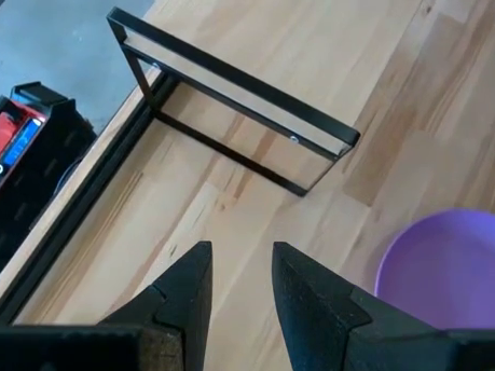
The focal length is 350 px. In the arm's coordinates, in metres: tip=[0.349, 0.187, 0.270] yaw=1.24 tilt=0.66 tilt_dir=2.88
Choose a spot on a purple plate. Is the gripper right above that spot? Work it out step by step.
Purple plate: at (467, 273)
Where the gripper would land: (240, 294)
Gap right in the picture ≈ 0.243 m
Gap up in the picture ≈ 0.019 m
Picture right, in the arm's axes = (cos(yaw), sin(yaw)) = (cos(1.24), sin(1.24)) = (0.325, 0.946)
Picture up, in the arm's axes = (-sin(yaw), cos(yaw)) = (-0.946, 0.325)
Move = gap right · picture right + gap up · picture up = 0.243 · (0.325, 0.946) + 0.019 · (-0.946, 0.325) = (0.061, 0.236) m
Goal = tip + move = (0.349, 0.187) + (0.061, 0.236) = (0.410, 0.423) m
Length of the move = √(0.061² + 0.236²) = 0.244 m
Lined up (within 0.02 m)? 0.244 ≥ 0.02, so no
